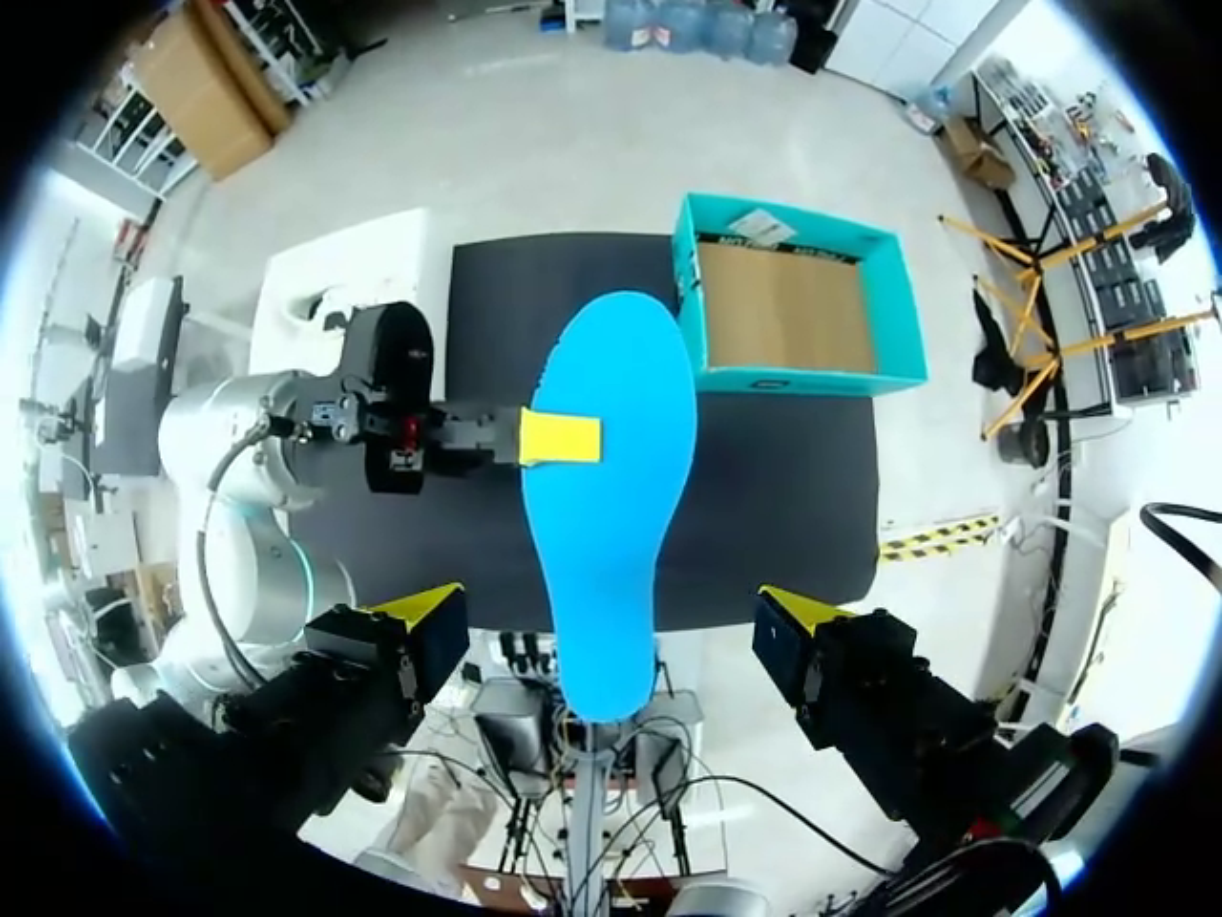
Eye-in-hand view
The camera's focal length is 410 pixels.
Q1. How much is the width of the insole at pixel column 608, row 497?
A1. roughly 7.9cm

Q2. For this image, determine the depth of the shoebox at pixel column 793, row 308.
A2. roughly 66.1cm

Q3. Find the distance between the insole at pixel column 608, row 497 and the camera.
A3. roughly 20.9cm

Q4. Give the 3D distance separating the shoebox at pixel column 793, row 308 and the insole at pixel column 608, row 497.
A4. roughly 62.9cm

